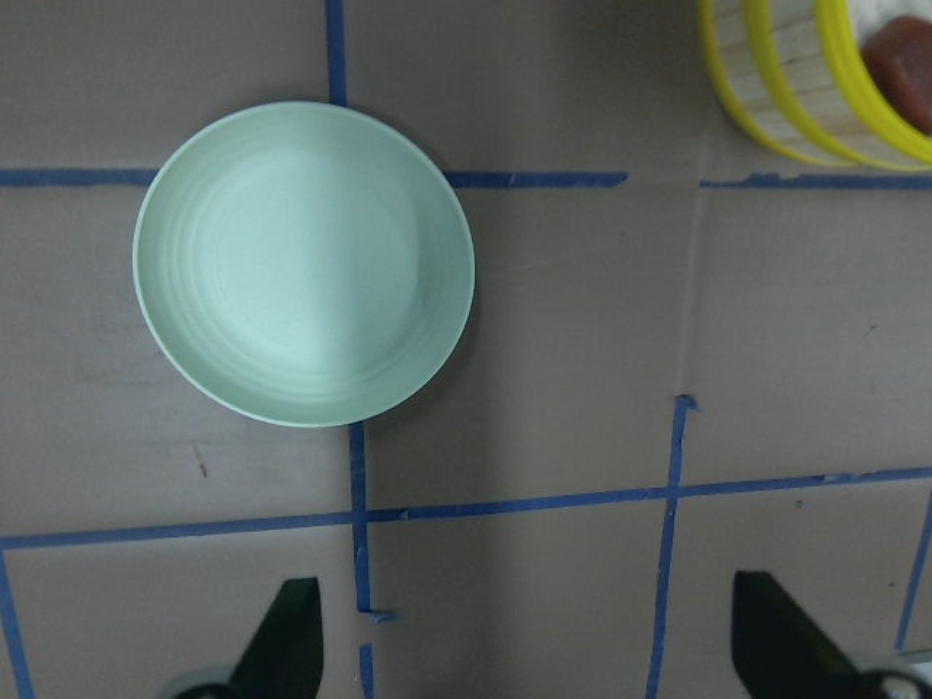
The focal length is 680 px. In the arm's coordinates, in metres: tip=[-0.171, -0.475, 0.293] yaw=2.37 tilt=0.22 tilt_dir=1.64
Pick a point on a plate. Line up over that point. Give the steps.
Plate: pixel (302, 261)
Spot straight below the gripper: (418, 326)
Gap right in the picture ≈ -0.071 m
Gap up in the picture ≈ 0.046 m
Picture right, in the arm's axes = (cos(yaw), sin(yaw)) = (cos(2.37), sin(2.37)) = (-0.717, 0.697)
Picture up, in the arm's axes = (-sin(yaw), cos(yaw)) = (-0.697, -0.717)
Move = gap right · picture right + gap up · picture up = -0.071 · (-0.717, 0.697) + 0.046 · (-0.697, -0.717) = (0.019, -0.082) m
Goal = tip + move = (-0.171, -0.475) + (0.019, -0.082) = (-0.152, -0.557) m
Distance to move = √(0.019² + (-0.082)²) = 0.084 m
Lined up before the move (within 0.02 m)? 0.084 ≥ 0.02, so no
